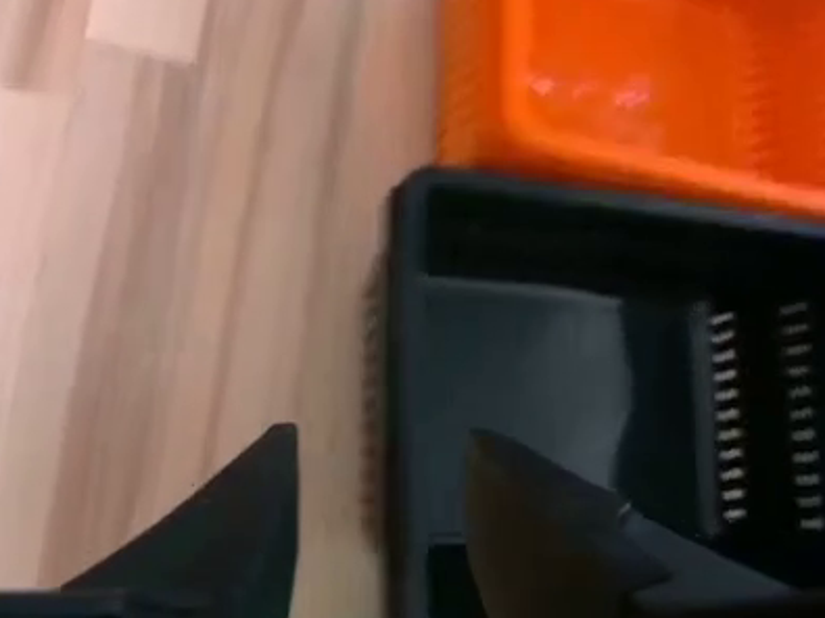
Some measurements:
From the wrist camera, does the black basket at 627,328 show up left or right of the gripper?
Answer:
right
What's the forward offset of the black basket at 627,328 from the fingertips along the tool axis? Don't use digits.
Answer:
one hundred forty-three millimetres
